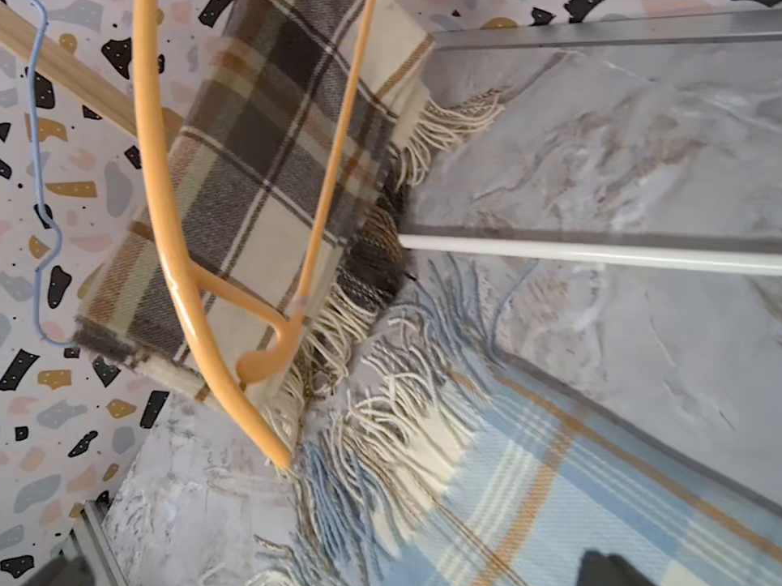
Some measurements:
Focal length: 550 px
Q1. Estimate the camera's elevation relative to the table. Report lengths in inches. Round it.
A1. 16 inches.

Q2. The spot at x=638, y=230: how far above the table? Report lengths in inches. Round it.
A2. 0 inches.

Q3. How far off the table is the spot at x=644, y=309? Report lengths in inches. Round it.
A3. 0 inches.

